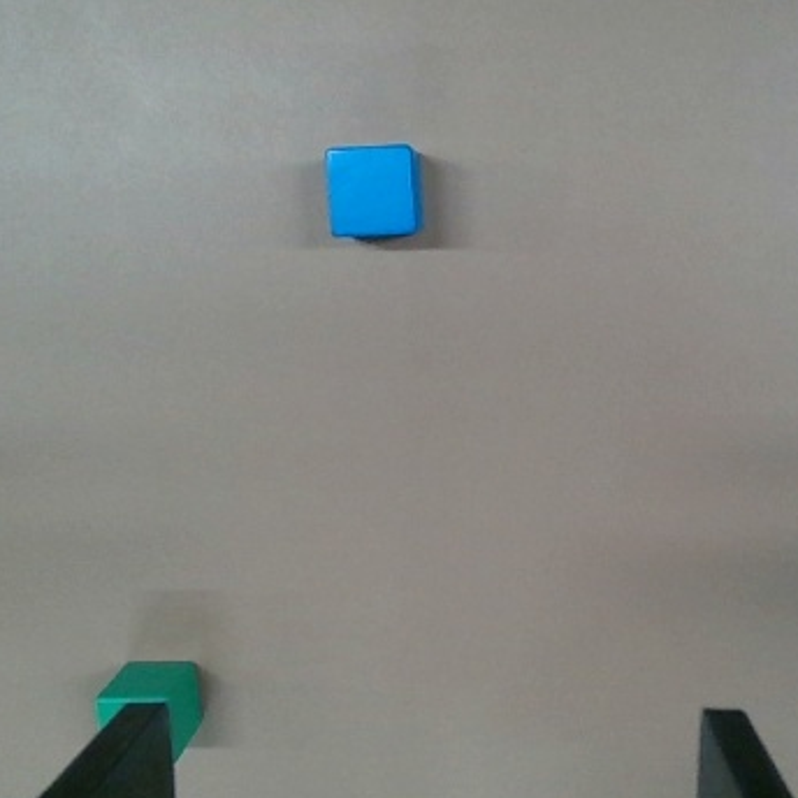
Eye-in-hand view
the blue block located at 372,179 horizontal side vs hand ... left
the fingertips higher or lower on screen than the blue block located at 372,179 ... lower
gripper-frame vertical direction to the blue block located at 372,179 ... up
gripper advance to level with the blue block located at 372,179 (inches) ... 14.3
